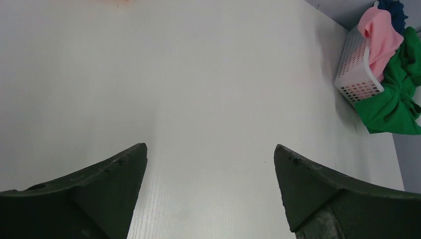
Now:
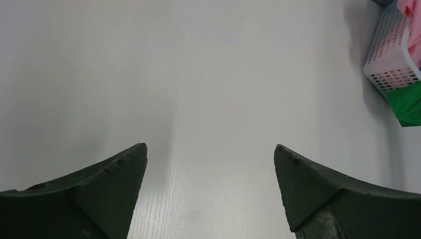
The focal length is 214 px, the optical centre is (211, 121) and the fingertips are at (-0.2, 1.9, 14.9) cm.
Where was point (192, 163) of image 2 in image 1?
[181, 166]
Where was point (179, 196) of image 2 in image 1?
[171, 196]
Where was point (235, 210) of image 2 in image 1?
[223, 210]
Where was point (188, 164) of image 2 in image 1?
[177, 166]
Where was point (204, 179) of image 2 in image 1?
[193, 180]
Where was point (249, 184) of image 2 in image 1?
[236, 186]
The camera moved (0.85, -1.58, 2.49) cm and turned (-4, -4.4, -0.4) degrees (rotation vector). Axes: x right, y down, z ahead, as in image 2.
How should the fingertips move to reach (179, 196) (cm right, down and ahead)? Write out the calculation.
Match in image 1: (171, 196)
Lens distortion: small, but the shift is too small to rely on once the turn is undone
Estimated depth: about 27.7 cm
Right of the camera = (x - centre x) * depth / focal length = (179 - 211) * 27.7 / 214 = -4.1 cm
Down from the camera = (y - centre y) * depth / focal length = (196 - 121) * 27.7 / 214 = 9.7 cm
Offset = (right, down, depth) - fingertips = (-4.1, 9.7, 27.7) - (-0.2, 1.9, 14.9) = (-3.9, 7.8, 12.8) cm
Between the fingers? no
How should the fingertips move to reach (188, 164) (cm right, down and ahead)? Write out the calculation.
Match in image 1: (177, 166)
Lens distortion: small
Without the rotation = (177, 166) rotated by (4, 4.4, 0.4) degrees = (194, 150)
Disparity in y = 150 - 164 = -14 px
Pixels from centre = 150 - 121 = 29 px
Depth = (focal length * move down - pixels from centre * move ahead) / disparity = (214 * (-1.58) - 29 * 2.49) / (-14) = (-338.12 - 72.21) / (-14) = -410.33 / (-14) = 29.3 cm
Right of the camera = (x - centre x) * depth / focal length = (188 - 211) * 29.3 / 214 = -3.1 cm
Down from the camera = (y - centre y) * depth / focal length = (164 - 121) * 29.3 / 214 = 5.9 cm
Offset = (right, down, depth) - fingertips = (-3.1, 5.9, 29.3) - (-0.2, 1.9, 14.9) = (-2.9, 4.0, 14.4) cm
Between the fingers? no
